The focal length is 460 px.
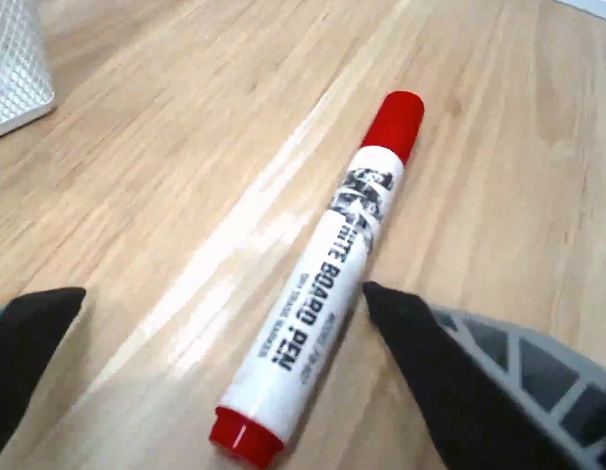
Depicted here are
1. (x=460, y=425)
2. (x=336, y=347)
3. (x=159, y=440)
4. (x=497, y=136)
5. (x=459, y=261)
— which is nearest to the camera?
(x=460, y=425)

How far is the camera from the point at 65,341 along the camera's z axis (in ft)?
0.39

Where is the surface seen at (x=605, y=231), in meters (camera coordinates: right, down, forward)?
(0.109, 0.000, 0.165)

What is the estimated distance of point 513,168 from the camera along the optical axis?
17.8 centimetres

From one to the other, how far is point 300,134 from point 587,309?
113mm

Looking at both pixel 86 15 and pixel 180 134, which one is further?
pixel 86 15

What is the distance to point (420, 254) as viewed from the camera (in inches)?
5.91

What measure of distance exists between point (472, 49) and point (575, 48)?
6.5cm

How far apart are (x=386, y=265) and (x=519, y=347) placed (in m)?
0.06

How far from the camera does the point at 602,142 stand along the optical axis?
0.636ft

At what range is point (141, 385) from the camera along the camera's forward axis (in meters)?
0.12

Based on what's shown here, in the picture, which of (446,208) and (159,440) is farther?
(446,208)

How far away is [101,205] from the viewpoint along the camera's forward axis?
0.476ft

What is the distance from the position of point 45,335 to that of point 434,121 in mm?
161

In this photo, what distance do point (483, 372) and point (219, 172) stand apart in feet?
0.36

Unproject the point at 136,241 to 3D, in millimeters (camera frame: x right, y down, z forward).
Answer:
(-52, 3, 139)

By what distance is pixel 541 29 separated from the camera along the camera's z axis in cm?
24.7

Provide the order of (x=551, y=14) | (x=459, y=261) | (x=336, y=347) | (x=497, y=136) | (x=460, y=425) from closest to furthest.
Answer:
(x=460, y=425) < (x=336, y=347) < (x=459, y=261) < (x=497, y=136) < (x=551, y=14)

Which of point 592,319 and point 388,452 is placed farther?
point 592,319

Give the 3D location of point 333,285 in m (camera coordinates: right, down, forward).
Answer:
(0.008, 0.013, 0.120)

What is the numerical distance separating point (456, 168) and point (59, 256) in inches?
5.61

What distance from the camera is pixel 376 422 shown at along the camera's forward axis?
119mm

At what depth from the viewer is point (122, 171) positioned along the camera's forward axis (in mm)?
155
